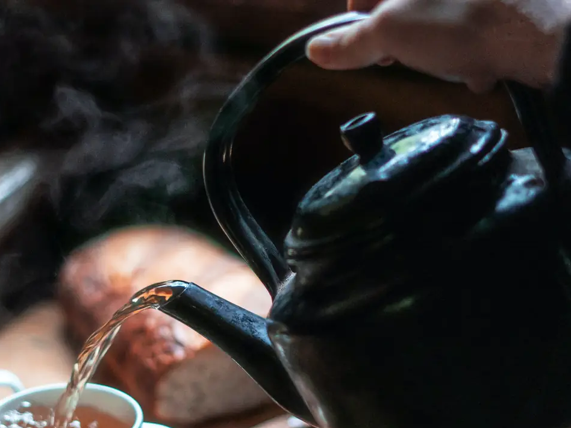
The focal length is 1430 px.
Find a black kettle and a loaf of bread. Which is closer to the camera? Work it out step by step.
Black kettle: pixel (429, 291), depth ≈ 61.4 cm
Loaf of bread: pixel (155, 334), depth ≈ 99.7 cm
Comparison: 61.4 < 99.7
Answer: black kettle
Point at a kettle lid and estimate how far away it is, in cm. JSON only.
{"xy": [402, 182], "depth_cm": 62.5}
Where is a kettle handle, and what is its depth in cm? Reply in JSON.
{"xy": [246, 102], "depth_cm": 67.7}
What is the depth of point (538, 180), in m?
0.631
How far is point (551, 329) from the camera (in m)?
0.618
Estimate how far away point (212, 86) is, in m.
1.204
